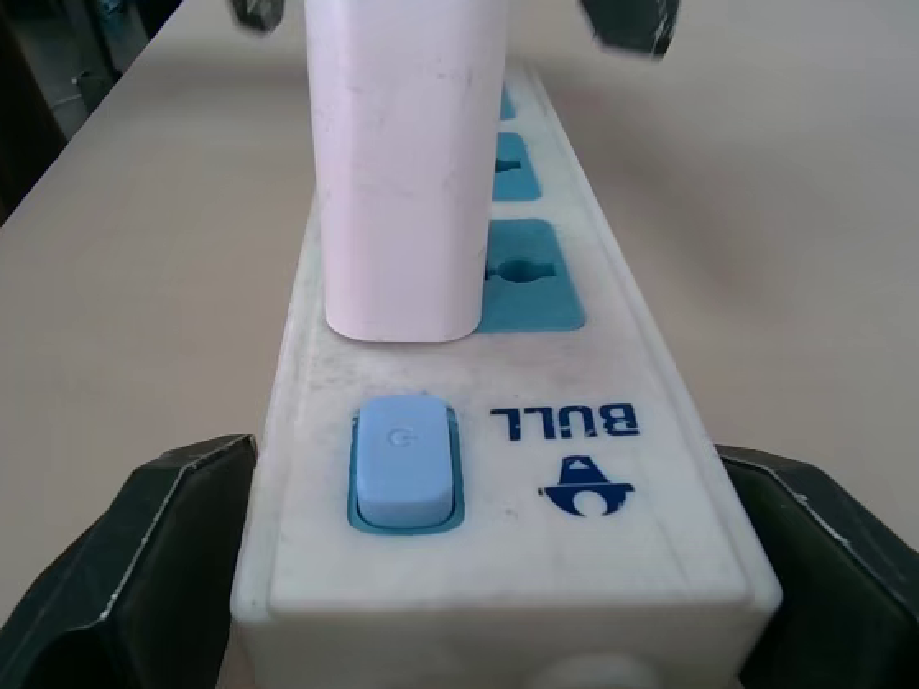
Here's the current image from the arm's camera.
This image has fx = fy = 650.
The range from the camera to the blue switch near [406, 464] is 7 cm.
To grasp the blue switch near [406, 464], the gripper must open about 1 cm.
